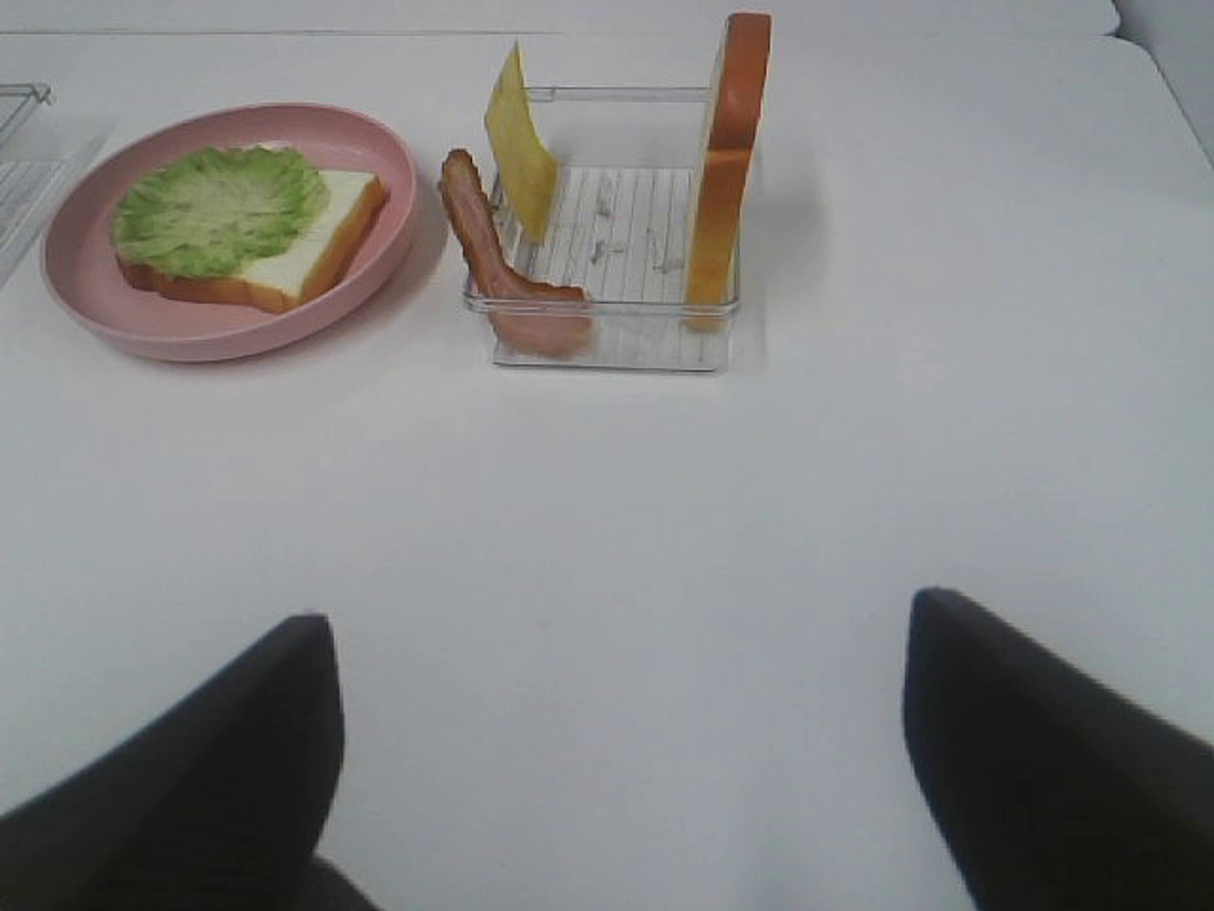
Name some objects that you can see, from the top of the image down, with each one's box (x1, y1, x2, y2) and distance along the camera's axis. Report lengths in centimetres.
1. bread slice: [685, 13, 772, 330], 41.6 cm
2. yellow cheese slice: [484, 42, 558, 243], 53.9 cm
3. pink plate: [42, 102, 417, 361], 52.2 cm
4. bread slice: [118, 169, 387, 313], 50.7 cm

